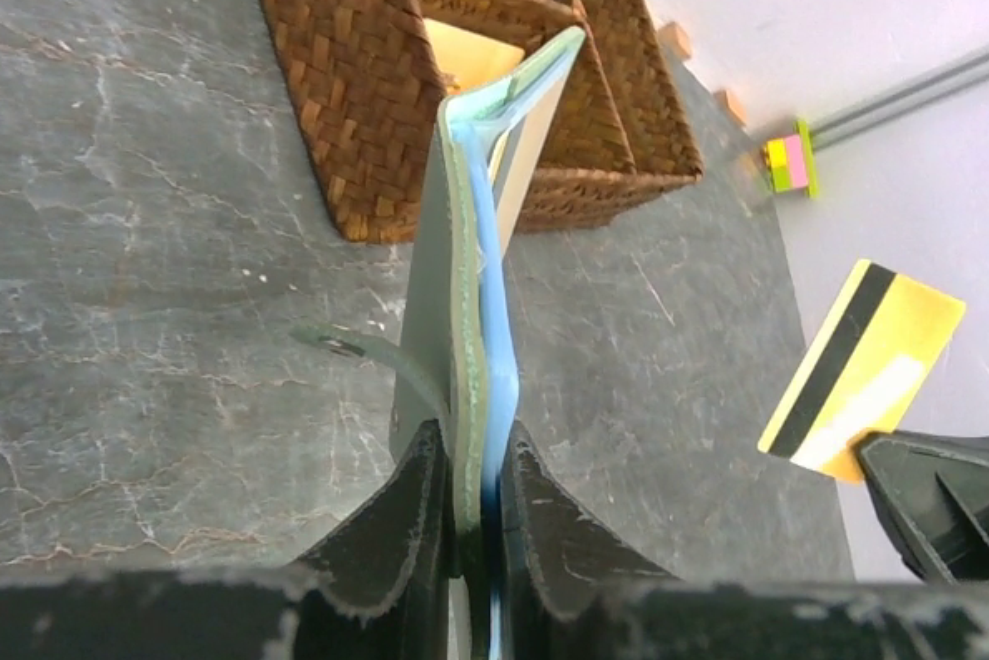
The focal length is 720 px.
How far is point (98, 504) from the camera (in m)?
0.213
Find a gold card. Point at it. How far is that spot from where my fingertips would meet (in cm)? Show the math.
Where the fingertips would meet: pixel (476, 439), depth ≈ 14.9 cm
Gold card: pixel (891, 318), depth ≈ 27.9 cm
Forward = object depth − fingertip depth = 27.9 − 14.9 = 13.0 cm
Right of the fingertips ≈ 16.1 cm
Down from the fingertips ≈ -3.1 cm
Total distance = √(forward² + right² + down²) = √(13.0² + 16.1² + (-3.1)²) = 20.9 cm
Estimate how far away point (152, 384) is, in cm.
23.5
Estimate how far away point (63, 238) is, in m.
0.227
